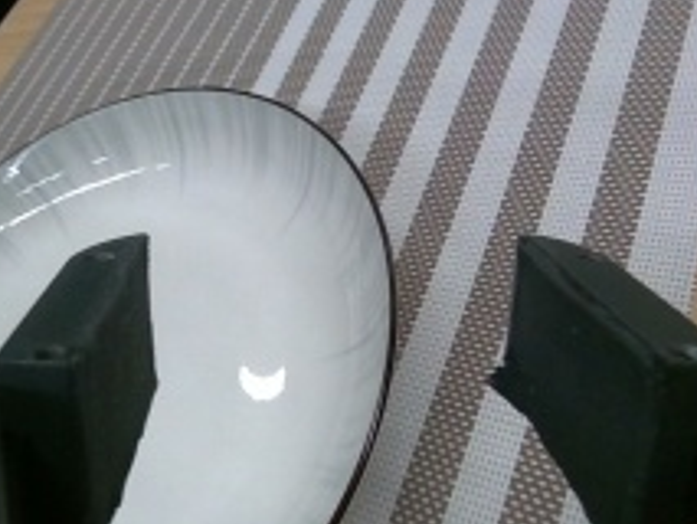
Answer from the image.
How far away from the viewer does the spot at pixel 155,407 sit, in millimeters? Maybe 200 millimeters.
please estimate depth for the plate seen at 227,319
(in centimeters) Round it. The camera is 21 centimeters from the plate seen at 227,319.
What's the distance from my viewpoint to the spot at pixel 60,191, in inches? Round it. Close to 9 inches.
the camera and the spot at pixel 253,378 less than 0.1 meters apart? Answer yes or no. no
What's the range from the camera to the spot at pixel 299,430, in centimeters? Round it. About 18 centimeters.
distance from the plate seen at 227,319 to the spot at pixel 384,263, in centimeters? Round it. 6 centimeters
